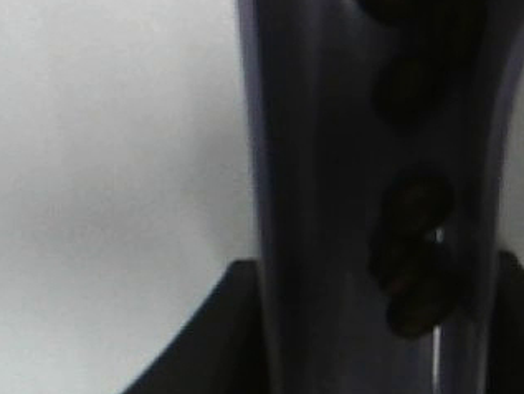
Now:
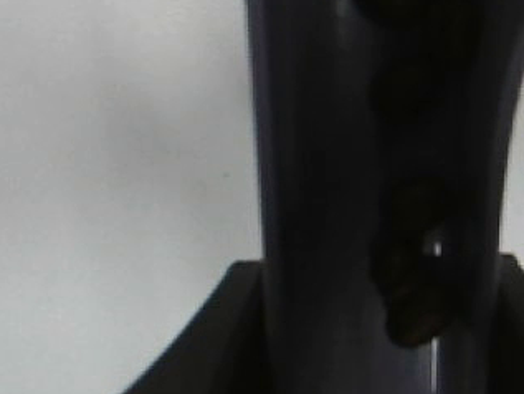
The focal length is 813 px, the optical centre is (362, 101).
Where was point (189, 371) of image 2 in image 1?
on the gripper
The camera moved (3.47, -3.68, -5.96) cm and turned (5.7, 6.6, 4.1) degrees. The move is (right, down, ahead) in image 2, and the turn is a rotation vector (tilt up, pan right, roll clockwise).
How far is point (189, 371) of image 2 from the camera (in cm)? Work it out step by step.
In image 1: it moves with the camera, so can't triangulate
Depth by eye ≈ 8.7 cm
